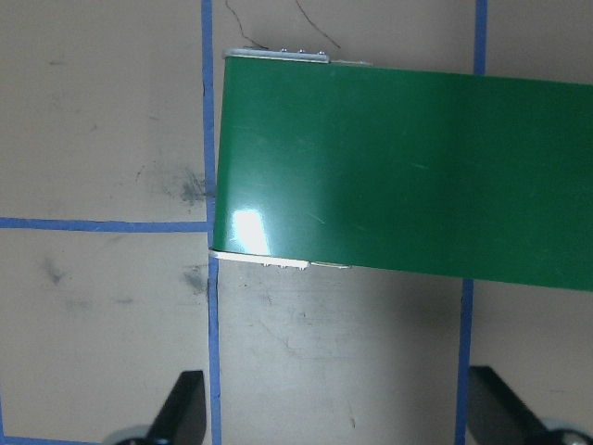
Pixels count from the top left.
* **the spot at pixel (209, 301) distance from lens:** 42 centimetres
* **depth reading for the spot at pixel (400, 31):** 38 centimetres
* **the spot at pixel (547, 115) range from camera:** 31 centimetres
* **the spot at pixel (182, 113) observed depth:** 40 centimetres
* **the spot at pixel (182, 113)–the spot at pixel (250, 199) distance:** 13 centimetres
* **farther object (the spot at pixel (70, 79) | the spot at pixel (250, 199)):** the spot at pixel (70, 79)
* **the spot at pixel (114, 327) / the spot at pixel (209, 301) distance:** 10 centimetres
